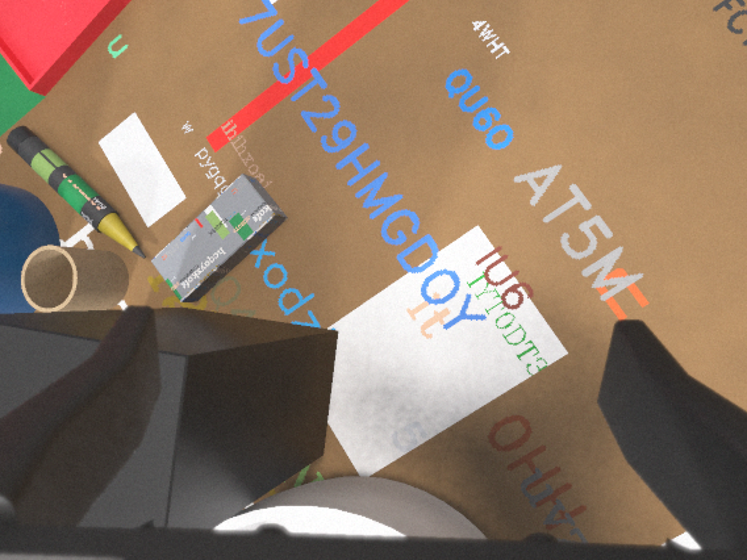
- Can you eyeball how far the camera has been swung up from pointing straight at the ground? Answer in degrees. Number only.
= 14
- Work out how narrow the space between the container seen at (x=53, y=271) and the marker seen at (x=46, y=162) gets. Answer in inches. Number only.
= 0.3
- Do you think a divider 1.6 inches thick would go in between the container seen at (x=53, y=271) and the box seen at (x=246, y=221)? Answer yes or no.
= no
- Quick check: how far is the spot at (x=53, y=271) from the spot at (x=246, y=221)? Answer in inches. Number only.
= 4.9
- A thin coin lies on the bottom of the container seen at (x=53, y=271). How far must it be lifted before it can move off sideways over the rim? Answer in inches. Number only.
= 1.7
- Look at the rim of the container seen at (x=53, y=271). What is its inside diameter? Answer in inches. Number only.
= 1.3
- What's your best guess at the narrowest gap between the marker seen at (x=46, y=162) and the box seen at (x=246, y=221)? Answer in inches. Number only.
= 0.4
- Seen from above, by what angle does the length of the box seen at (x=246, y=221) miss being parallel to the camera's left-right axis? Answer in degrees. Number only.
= 40
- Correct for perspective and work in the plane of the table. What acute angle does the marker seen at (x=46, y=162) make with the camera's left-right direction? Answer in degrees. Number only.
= 40
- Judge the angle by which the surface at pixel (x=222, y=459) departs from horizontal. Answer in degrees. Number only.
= 90
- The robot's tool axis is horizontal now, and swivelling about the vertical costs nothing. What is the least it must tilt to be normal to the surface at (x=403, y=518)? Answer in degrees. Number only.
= 2
